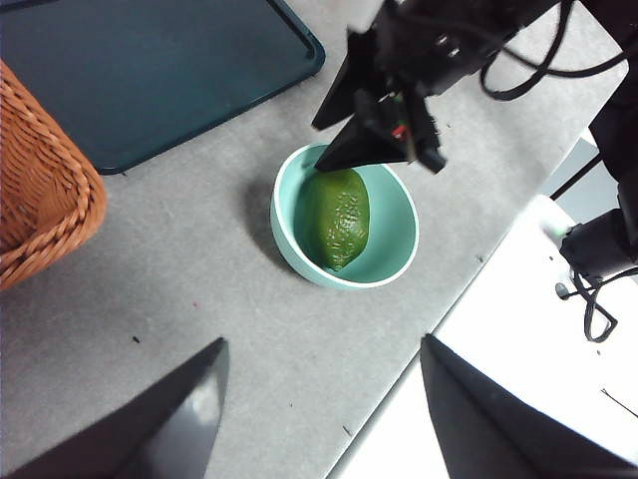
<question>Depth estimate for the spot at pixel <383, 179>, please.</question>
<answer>In this image, the depth of the spot at pixel <383, 179> is roughly 375 millimeters.</answer>
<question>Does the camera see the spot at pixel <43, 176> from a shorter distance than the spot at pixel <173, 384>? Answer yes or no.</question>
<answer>No.</answer>
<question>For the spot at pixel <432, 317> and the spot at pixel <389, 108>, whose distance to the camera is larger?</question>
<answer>Checking the spot at pixel <432, 317> against the spot at pixel <389, 108>, the farther from the camera turns out to be the spot at pixel <432, 317>.</answer>
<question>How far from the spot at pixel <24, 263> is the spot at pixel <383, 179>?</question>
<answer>The real-world distance between the spot at pixel <383, 179> and the spot at pixel <24, 263> is approximately 255 millimeters.</answer>
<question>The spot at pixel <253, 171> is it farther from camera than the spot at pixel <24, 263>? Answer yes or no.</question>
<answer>Yes.</answer>
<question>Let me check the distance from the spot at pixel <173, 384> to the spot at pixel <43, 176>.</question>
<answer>A straight line from the spot at pixel <173, 384> to the spot at pixel <43, 176> would be 231 millimeters long.</answer>
